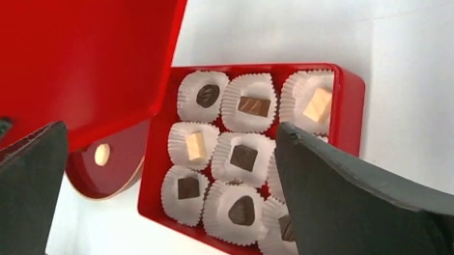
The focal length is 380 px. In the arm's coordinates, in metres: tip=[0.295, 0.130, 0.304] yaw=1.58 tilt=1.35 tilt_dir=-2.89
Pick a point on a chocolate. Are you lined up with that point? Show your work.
Chocolate: pixel (241, 212)
Going straight down, the gripper lands at: (404, 180)
Gap right in the picture ~ -0.171 m
Gap up in the picture ~ -0.023 m
Picture right, in the arm's axes = (cos(yaw), sin(yaw)) = (cos(1.58), sin(1.58)) = (-0.009, 1.000)
Picture up, in the arm's axes = (-sin(yaw), cos(yaw)) = (-1.000, -0.009)
Move = gap right * picture right + gap up * picture up = -0.171 * (-0.009, 1.000) + (-0.023) * (-1.000, -0.009) = (0.025, -0.171) m
Goal = tip + move = (0.295, 0.130) + (0.025, -0.171) = (0.320, -0.041) m
Distance to move = sqrt(0.025**2 + (-0.171)**2) = 0.173 m
Lined up (within 0.02 m)? 0.173 >= 0.02, so no
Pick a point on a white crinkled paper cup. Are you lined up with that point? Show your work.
White crinkled paper cup: pixel (181, 130)
Going straight down, the gripper lands at: (404, 180)
Gap right in the picture ~ -0.257 m
Gap up in the picture ~ 0.086 m
Picture right, in the arm's axes = (cos(yaw), sin(yaw)) = (cos(1.58), sin(1.58)) = (-0.009, 1.000)
Picture up, in the arm's axes = (-sin(yaw), cos(yaw)) = (-1.000, -0.009)
Move = gap right * picture right + gap up * picture up = -0.257 * (-0.009, 1.000) + 0.086 * (-1.000, -0.009) = (-0.084, -0.258) m
Goal = tip + move = (0.295, 0.130) + (-0.084, -0.258) = (0.211, -0.128) m
Distance to move = sqrt((-0.084)**2 + (-0.258)**2) = 0.271 m
Lined up (within 0.02 m)? 0.271 >= 0.02, so no
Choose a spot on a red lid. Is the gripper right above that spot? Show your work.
Red lid: pixel (35, 28)
Going straight down, the gripper lands at: (404, 180)
Gap right in the picture ~ -0.103 m
Gap up in the picture ~ 0.078 m
Picture right, in the arm's axes = (cos(yaw), sin(yaw)) = (cos(1.58), sin(1.58)) = (-0.009, 1.000)
Picture up, in the arm's axes = (-sin(yaw), cos(yaw)) = (-1.000, -0.009)
Move = gap right * picture right + gap up * picture up = -0.103 * (-0.009, 1.000) + 0.078 * (-1.000, -0.009) = (-0.077, -0.104) m
Goal = tip + move = (0.295, 0.130) + (-0.077, -0.104) = (0.218, 0.026) m
Distance to move = sqrt((-0.077)**2 + (-0.104)**2) = 0.129 m
Lined up (within 0.02 m)? 0.129 >= 0.02, so no
